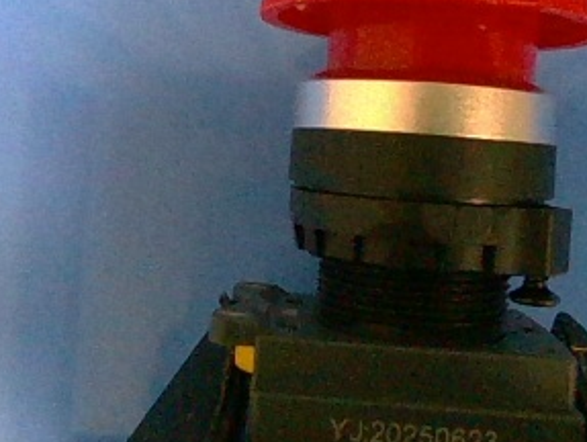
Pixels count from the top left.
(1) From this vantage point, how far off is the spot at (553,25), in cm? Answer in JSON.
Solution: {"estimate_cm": 8.2}
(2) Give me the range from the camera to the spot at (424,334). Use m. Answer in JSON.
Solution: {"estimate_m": 0.082}
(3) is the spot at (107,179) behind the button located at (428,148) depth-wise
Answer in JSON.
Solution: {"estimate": true}
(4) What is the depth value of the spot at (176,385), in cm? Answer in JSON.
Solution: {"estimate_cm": 8.4}
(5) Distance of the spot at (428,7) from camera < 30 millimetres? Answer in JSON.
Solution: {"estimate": false}
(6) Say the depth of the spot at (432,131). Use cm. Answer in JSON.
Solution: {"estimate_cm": 7.9}
